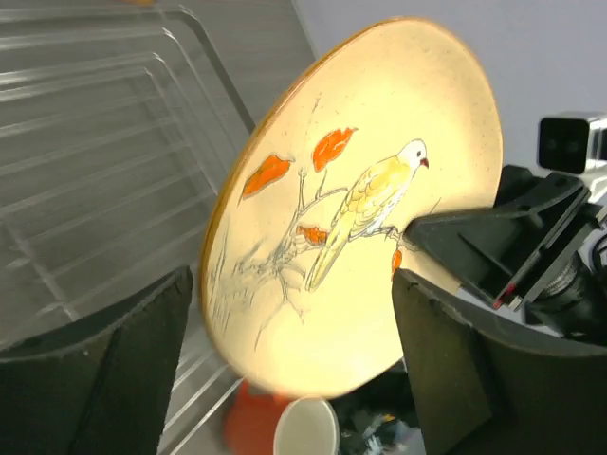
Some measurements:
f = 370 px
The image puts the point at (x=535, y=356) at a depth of 6 centimeters.
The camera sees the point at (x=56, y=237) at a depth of 33 centimeters.
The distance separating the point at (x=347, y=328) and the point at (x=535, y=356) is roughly 15 centimeters.
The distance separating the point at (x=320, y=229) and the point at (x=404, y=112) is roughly 7 centimeters.
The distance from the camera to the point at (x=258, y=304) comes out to 16 centimeters.
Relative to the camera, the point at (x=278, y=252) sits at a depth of 16 centimeters.
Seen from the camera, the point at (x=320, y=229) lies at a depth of 18 centimeters.
